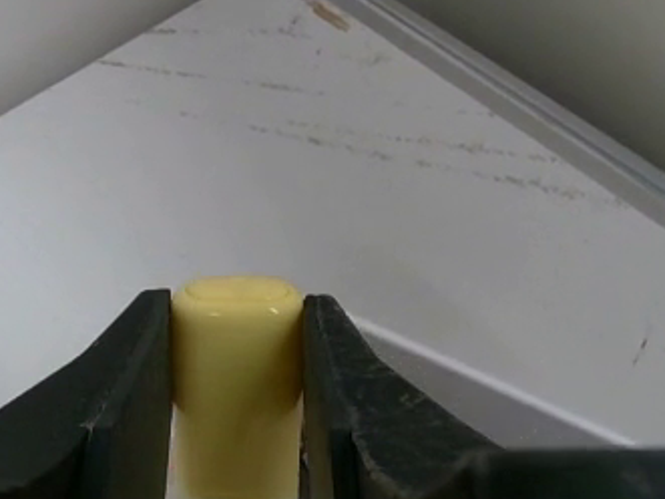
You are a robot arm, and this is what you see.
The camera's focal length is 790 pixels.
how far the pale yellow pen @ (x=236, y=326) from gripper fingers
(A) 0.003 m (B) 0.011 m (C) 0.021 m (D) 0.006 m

C

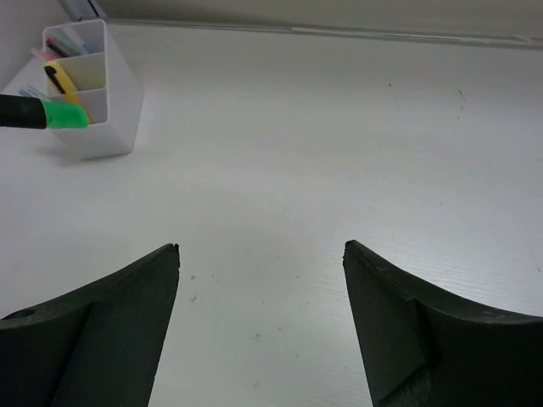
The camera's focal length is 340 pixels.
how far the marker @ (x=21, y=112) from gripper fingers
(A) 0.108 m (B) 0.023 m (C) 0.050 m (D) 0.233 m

D

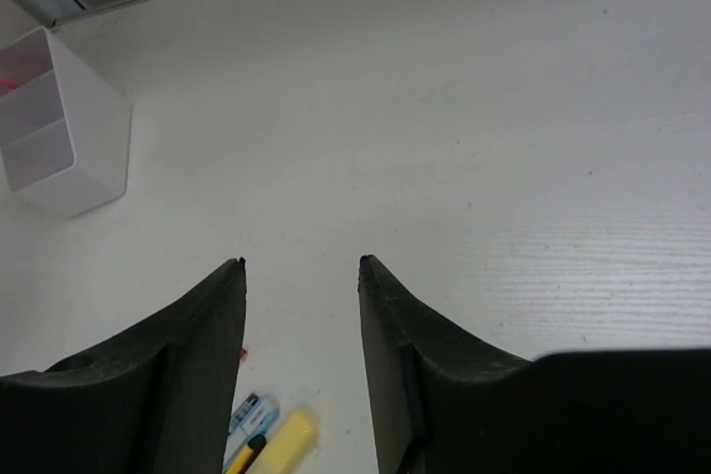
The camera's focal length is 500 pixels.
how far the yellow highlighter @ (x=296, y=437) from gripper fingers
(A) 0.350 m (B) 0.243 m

B

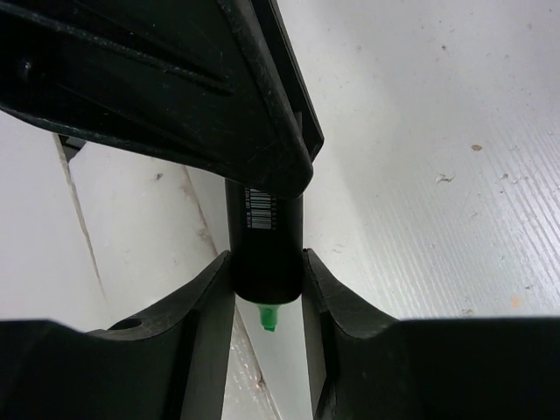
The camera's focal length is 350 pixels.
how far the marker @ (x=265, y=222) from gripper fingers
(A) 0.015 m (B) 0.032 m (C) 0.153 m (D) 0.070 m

B

